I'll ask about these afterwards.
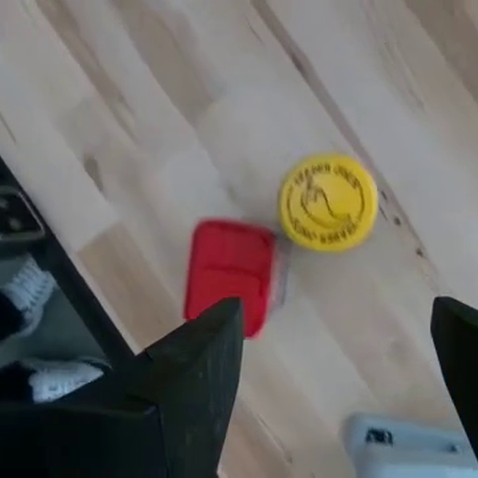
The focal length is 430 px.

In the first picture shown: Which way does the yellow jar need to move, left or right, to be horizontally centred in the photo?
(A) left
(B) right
A
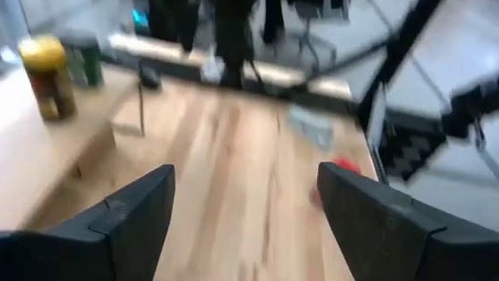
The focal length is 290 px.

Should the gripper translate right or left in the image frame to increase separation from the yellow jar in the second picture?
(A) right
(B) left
A
